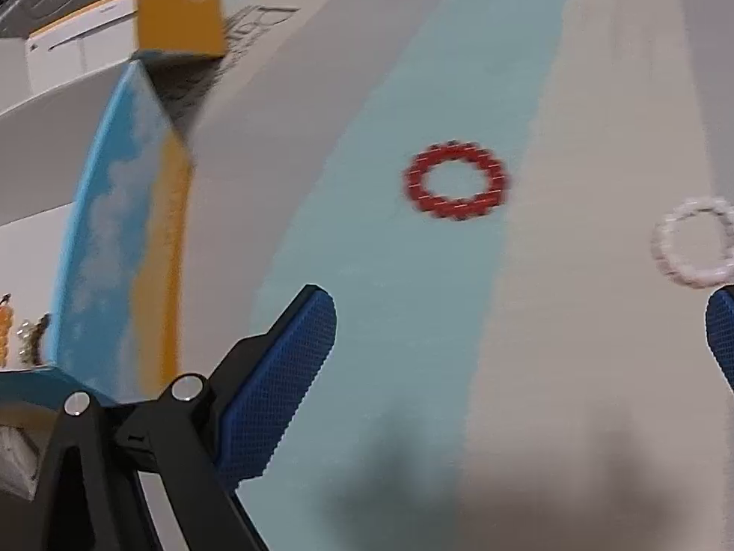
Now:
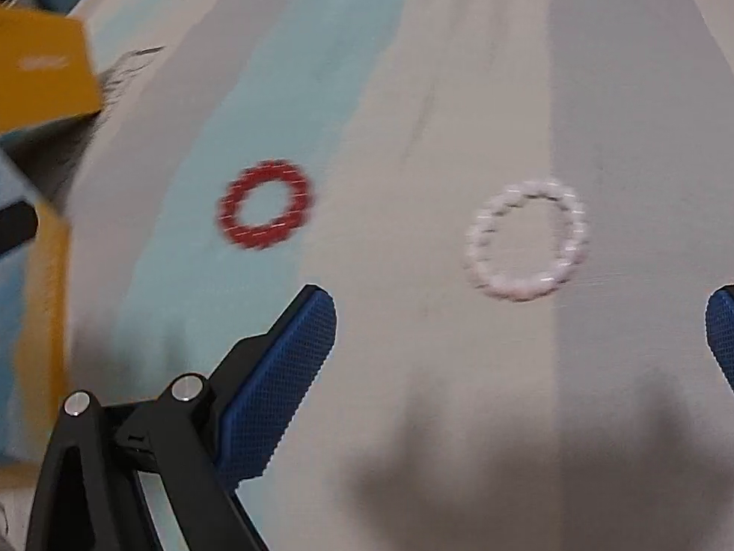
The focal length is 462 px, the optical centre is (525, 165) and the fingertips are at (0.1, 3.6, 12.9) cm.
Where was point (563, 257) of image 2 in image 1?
[730, 257]
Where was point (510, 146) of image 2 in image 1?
[680, 167]
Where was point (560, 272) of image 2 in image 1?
[729, 268]
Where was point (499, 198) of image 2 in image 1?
[681, 206]
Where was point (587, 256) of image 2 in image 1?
out of view
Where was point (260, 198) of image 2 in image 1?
[450, 173]
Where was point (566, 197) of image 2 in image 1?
[730, 213]
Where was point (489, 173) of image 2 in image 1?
[664, 186]
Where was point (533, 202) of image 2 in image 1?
[702, 214]
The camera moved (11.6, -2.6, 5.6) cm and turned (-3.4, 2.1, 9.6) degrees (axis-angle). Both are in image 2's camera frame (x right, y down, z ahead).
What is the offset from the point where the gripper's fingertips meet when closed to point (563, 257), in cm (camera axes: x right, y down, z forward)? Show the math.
In image 1: (730, 257)
Lens distortion: too large to triangulate
Estimated depth ≈ 23.7 cm
Right of the camera = (x - centre x) · depth / focal length = (563 - 525) · 23.7 / 462 = 1.9 cm
Down from the camera = (y - centre y) · depth / focal length = (257 - 165) · 23.7 / 462 = 4.7 cm
Offset = (right, down, depth) - fingertips = (1.9, 4.7, 23.7) - (0.1, 3.6, 12.9) = (1.8, 1.1, 10.8) cm
Between the fingers? no
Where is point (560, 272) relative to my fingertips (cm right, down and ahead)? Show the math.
In image 1: (729, 268)
Lens distortion: too large to triangulate
Estimated depth ≈ 23.3 cm
Right of the camera = (x - centre x) · depth / focal length = (560 - 525) · 23.3 / 462 = 1.8 cm
Down from the camera = (y - centre y) · depth / focal length = (272 - 165) · 23.3 / 462 = 5.4 cm
Offset = (right, down, depth) - fingertips = (1.8, 5.4, 23.3) - (0.1, 3.6, 12.9) = (1.7, 1.8, 10.4) cm
Between the fingers? no
